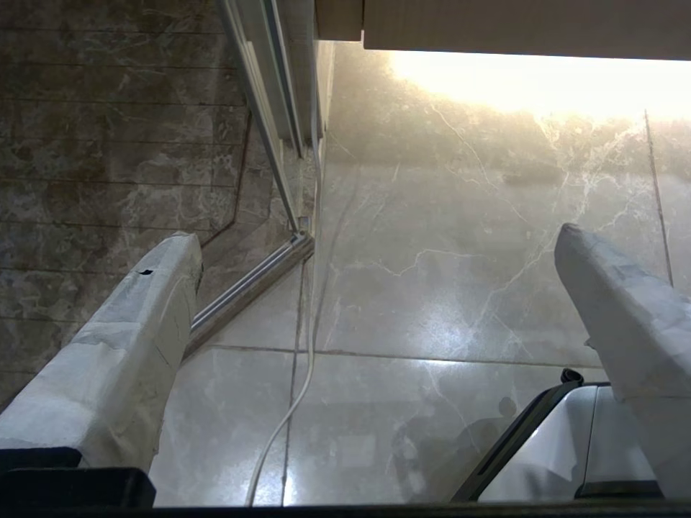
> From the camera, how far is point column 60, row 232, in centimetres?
About 65.3 centimeters.
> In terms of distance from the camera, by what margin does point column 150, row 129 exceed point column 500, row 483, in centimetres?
About 33.8 centimeters.
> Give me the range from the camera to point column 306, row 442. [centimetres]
About 59.3 centimeters.
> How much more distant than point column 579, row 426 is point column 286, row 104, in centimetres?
About 16.3 centimeters.
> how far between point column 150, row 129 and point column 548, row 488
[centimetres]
About 69.6 centimeters.
